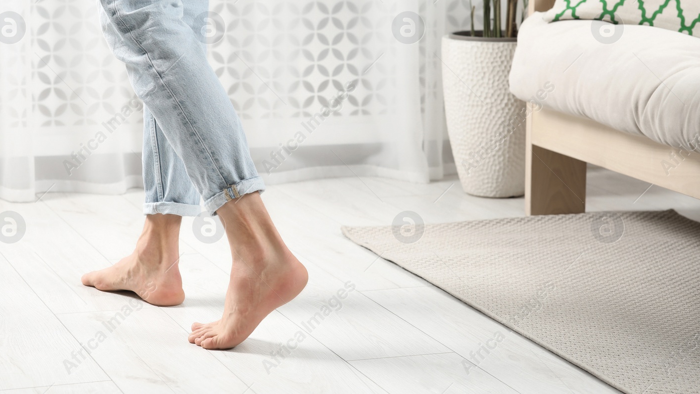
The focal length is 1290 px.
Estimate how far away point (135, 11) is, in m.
2.180
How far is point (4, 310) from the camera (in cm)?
246.0
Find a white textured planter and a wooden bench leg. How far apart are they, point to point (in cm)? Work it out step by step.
White textured planter: at (484, 115), depth ~ 335.2 cm
Wooden bench leg: at (553, 182), depth ~ 318.2 cm
Gap in the image plane ~ 22.3 cm
Depth gap = 335.2 - 318.2 = 17.0 cm
Straight-line distance = sqrt(gap in the image plane**2 + depth gap**2) = sqrt(22.3**2 + 17.0**2) = 28.0 cm
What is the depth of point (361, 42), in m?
3.624
